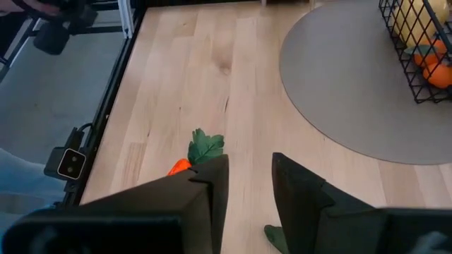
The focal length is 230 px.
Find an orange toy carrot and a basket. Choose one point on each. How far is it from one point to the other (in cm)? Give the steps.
Orange toy carrot: pixel (184, 161), depth ≈ 34.3 cm
Basket: pixel (419, 34), depth ≈ 37.4 cm
Offset across the image ≈ 44.0 cm
Depth offset = 37.4 - 34.3 = 3.1 cm
Straight-line distance = √(offset across the image² + depth offset²) = √(44.0² + 3.1²) = 44.1 cm
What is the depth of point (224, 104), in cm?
42.1
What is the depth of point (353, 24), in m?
0.467
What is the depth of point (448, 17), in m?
0.365
